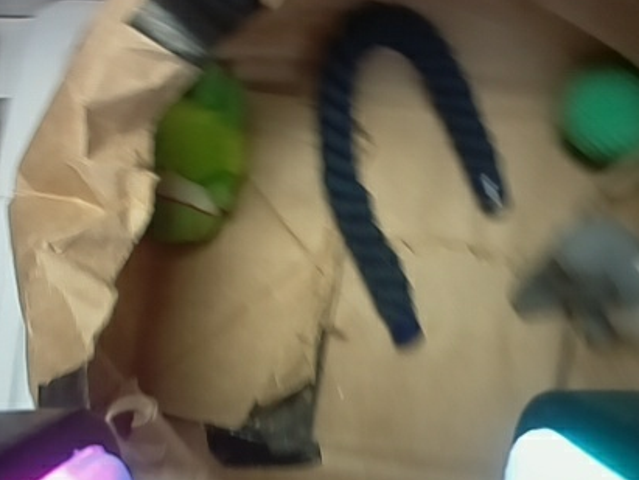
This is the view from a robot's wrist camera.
farther from viewpoint point (143, 75) vs point (401, 162):
Point (401, 162).
farther from viewpoint point (212, 13) vs point (300, 431):
Point (300, 431).
farther from viewpoint point (215, 14) vs point (171, 258):
Point (171, 258).
Distance (point (215, 14), point (212, 13)):
0.001 m.
lens-to-point (212, 226) distance:
0.225 m.
est. distance point (300, 431) to point (401, 162):
0.130 m.
point (171, 258) ↔ point (212, 226) distance:
0.027 m.
